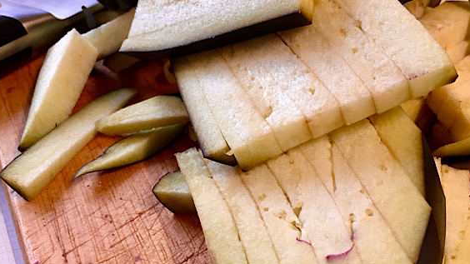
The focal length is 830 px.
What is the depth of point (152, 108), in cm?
31.2
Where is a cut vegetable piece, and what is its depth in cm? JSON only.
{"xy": [221, 18], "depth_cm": 29.3}
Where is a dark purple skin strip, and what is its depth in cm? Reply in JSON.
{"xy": [228, 37], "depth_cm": 29.0}
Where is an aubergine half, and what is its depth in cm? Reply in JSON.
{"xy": [322, 235], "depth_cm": 25.6}
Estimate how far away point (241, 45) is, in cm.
29.7
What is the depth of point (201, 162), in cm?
28.0
